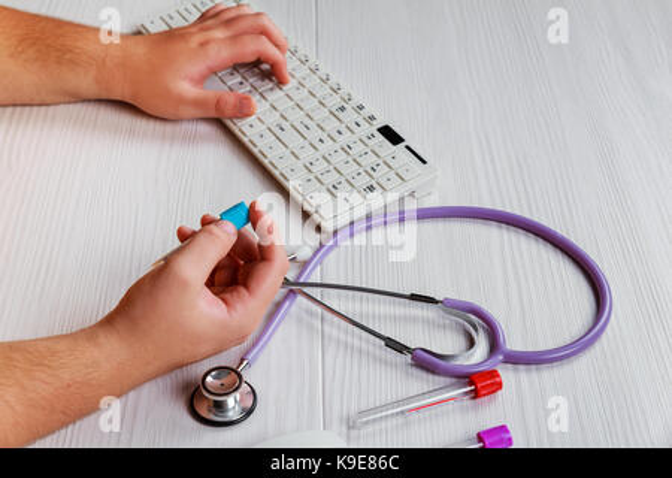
The estimated width of the stethoscope chest piece at x=223, y=398 is 44 mm.
The span of the test tube with red cap at x=435, y=399 along its longest direction is 106 mm.
